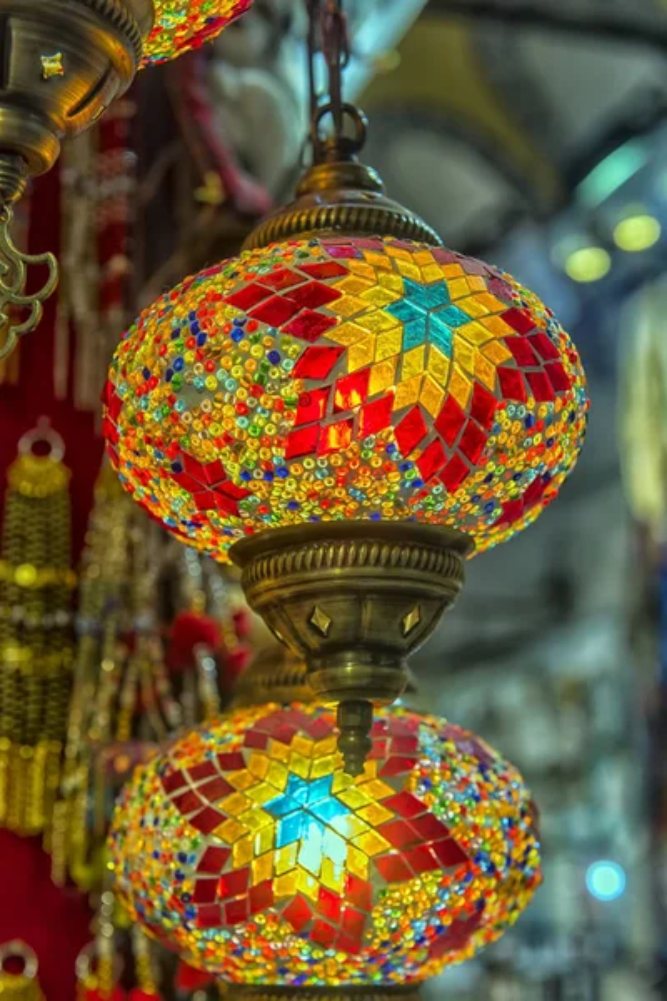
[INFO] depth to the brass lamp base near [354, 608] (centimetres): 71.9
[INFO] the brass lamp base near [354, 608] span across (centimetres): 9.2
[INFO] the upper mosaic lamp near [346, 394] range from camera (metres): 0.683
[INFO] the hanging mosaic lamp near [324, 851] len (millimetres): 179
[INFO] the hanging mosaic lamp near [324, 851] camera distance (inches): 31.7
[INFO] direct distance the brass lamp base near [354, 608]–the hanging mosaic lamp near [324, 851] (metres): 0.137
